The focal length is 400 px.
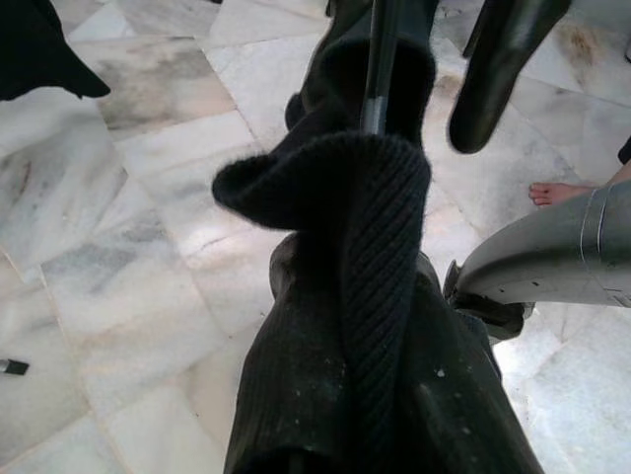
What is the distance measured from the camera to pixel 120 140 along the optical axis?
3.240ft

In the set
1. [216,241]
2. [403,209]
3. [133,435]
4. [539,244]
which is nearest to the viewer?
[403,209]

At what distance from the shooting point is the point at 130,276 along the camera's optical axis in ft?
2.81

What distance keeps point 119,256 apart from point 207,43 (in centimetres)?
65.3

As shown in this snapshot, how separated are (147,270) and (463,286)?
0.68m

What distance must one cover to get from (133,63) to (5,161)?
40.7 cm

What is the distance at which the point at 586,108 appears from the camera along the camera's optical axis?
3.529 feet

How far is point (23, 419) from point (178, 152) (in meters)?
0.64

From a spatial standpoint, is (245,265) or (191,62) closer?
(245,265)

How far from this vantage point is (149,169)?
3.147 ft

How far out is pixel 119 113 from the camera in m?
1.02

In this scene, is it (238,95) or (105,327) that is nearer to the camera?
(105,327)

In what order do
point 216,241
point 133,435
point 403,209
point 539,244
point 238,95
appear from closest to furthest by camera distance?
point 403,209, point 539,244, point 133,435, point 216,241, point 238,95

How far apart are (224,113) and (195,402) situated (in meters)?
0.69

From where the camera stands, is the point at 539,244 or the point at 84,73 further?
the point at 84,73

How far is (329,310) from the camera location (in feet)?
0.20

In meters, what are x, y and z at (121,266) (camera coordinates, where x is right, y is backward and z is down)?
(-0.433, -0.867, 0.063)

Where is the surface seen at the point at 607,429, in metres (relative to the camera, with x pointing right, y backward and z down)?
(0.560, -0.771, 0.371)

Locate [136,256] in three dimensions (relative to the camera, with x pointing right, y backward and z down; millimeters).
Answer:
(-404, -876, 41)

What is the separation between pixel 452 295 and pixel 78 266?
0.79m

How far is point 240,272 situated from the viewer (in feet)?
2.87

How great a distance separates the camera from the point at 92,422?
0.75 meters

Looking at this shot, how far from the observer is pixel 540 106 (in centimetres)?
107.8
